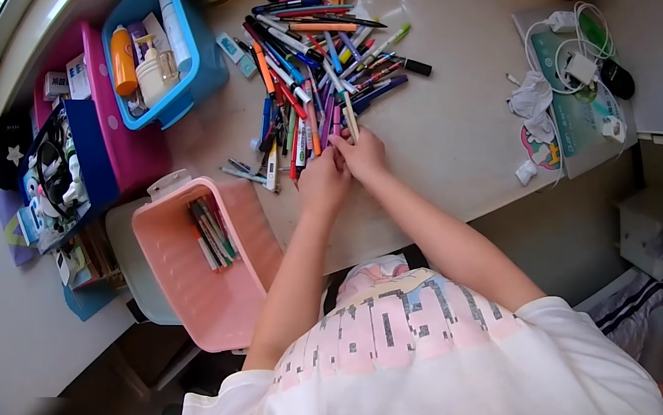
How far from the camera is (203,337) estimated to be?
52.6cm

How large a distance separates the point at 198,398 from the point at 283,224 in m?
0.387

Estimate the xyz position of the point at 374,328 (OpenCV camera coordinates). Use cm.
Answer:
(3.7, 11.3, 26.4)

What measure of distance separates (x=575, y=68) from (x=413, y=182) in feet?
1.369

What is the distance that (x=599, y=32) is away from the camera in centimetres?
37.2

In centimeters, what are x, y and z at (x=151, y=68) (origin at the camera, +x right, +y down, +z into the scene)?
(-33.1, -23.4, 43.0)

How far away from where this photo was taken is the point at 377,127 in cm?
53.6

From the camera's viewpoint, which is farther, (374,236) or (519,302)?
(374,236)

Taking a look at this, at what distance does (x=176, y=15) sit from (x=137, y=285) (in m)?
0.621

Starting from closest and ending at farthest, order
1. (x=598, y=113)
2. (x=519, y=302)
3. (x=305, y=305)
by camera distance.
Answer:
(x=519, y=302) < (x=305, y=305) < (x=598, y=113)

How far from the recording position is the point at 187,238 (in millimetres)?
588

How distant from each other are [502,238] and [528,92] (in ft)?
3.739

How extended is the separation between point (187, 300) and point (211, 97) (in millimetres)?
412

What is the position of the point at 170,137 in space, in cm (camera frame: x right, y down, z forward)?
(-36.0, -14.4, 59.2)

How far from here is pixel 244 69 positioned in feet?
1.728

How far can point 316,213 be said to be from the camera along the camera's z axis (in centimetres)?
45.5

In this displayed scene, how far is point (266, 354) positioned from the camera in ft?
1.120

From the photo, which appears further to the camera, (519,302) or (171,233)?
(171,233)

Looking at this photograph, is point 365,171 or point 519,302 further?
point 365,171

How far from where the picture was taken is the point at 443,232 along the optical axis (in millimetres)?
368

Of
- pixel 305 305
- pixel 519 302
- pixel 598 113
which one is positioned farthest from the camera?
pixel 598 113

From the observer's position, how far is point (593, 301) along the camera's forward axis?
3.544 feet

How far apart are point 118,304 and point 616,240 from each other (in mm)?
2219
